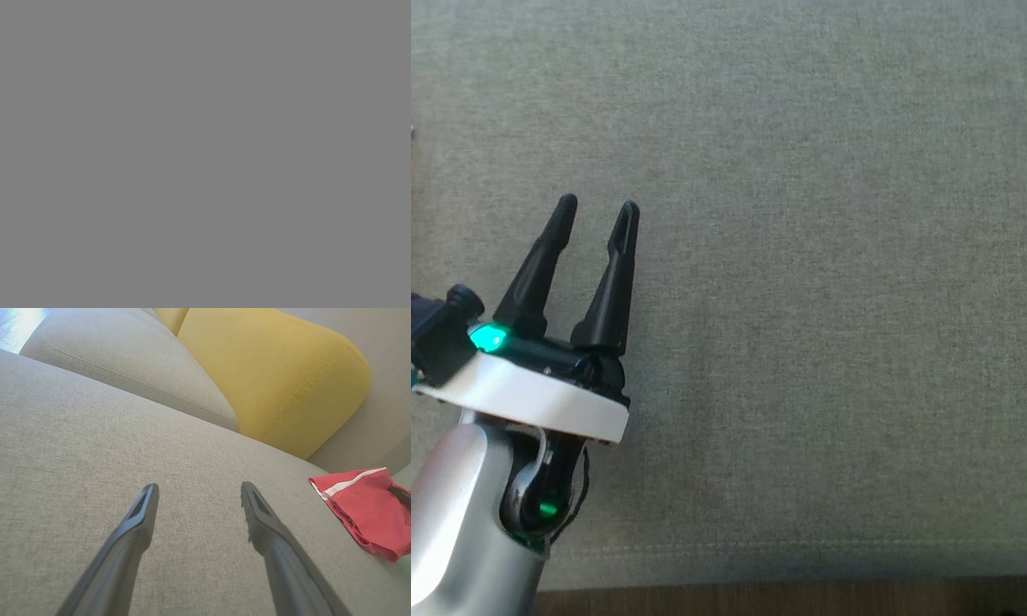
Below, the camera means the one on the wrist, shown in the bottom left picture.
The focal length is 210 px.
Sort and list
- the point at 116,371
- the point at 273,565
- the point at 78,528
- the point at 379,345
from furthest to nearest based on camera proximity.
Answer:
the point at 379,345, the point at 116,371, the point at 78,528, the point at 273,565

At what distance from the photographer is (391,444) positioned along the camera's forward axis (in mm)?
645

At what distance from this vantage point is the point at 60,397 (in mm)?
198

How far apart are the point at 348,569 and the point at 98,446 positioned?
0.30 metres

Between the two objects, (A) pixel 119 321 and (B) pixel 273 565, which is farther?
(A) pixel 119 321

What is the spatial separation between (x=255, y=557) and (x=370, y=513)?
292 mm

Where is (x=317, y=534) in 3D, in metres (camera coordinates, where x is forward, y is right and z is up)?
(0.257, 0.138, -0.090)

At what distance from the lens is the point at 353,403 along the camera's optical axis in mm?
678

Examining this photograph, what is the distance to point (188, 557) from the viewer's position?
140 mm

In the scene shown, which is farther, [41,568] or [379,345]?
[379,345]

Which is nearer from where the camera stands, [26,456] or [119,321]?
[26,456]

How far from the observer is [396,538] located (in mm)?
312

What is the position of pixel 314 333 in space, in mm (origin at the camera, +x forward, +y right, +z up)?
(600, 306, 361)

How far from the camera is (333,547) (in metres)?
0.26

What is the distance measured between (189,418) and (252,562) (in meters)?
0.24

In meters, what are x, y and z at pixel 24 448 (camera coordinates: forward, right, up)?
(0.135, -0.123, 0.010)

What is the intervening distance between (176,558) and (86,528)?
0.06m

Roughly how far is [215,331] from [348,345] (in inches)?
24.20

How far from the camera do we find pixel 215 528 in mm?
173

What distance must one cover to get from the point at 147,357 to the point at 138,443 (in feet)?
1.35

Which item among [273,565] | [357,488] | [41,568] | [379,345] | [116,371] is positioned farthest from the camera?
[379,345]

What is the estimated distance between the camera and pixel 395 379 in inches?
26.25

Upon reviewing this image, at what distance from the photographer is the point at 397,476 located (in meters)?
0.81
